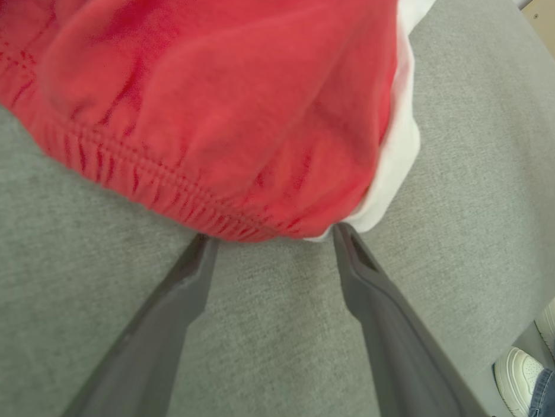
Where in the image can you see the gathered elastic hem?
[161, 180]

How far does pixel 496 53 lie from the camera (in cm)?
23.9

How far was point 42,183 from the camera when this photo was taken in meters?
0.082

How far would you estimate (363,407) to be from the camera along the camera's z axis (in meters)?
0.118

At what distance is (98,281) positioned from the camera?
8.2 cm

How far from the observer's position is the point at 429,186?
15.0 cm

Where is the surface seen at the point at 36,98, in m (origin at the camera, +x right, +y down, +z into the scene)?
(-0.065, -0.030, 0.075)

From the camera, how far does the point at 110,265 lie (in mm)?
84

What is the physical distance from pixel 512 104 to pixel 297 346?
0.822ft

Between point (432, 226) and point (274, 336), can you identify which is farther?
point (432, 226)

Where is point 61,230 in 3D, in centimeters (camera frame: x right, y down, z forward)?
(-6.2, 0.6, 8.1)

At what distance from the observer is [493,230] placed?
0.554 feet

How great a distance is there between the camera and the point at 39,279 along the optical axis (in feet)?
0.250

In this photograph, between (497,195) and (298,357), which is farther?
(497,195)

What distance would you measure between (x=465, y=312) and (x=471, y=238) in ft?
0.127

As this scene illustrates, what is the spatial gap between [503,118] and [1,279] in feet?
0.940

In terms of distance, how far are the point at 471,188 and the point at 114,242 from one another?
7.12 inches
